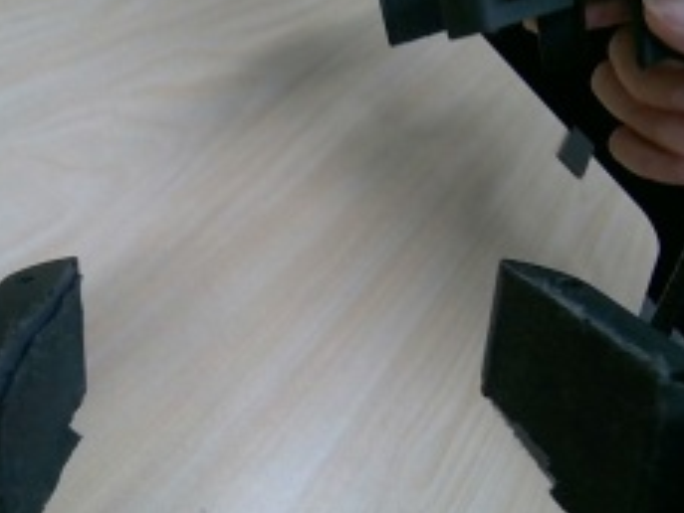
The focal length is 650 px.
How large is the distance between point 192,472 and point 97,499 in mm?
32

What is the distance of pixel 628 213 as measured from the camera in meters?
0.461

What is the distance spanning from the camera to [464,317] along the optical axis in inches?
12.23

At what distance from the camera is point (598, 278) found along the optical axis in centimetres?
39.7

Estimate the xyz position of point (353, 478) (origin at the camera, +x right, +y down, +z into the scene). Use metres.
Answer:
(0.003, 0.079, 0.233)

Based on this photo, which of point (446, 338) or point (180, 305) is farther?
point (446, 338)

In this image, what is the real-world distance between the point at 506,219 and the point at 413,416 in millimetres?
148

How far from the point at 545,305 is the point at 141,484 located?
141mm

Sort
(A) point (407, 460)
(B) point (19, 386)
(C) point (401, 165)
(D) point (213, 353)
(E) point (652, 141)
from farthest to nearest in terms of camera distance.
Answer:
(C) point (401, 165), (E) point (652, 141), (A) point (407, 460), (D) point (213, 353), (B) point (19, 386)

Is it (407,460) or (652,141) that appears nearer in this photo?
(407,460)

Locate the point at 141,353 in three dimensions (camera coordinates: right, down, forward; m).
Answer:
(-0.065, 0.032, 0.205)

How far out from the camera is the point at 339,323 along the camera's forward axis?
0.262 m

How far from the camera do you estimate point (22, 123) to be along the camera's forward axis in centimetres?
21.5

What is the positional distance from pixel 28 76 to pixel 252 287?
0.379ft

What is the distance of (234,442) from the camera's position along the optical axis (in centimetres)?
21.0

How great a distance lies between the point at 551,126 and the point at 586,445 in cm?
40.1

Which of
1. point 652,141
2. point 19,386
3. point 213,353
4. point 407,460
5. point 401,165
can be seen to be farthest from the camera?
point 401,165

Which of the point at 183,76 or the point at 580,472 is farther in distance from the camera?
the point at 183,76

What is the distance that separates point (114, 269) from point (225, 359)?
0.049 metres

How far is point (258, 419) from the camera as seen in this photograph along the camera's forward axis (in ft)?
0.723

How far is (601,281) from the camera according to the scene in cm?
39.9

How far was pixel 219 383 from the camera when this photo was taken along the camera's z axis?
0.218m

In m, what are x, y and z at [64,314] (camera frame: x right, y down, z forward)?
(-0.037, 0.008, 0.082)
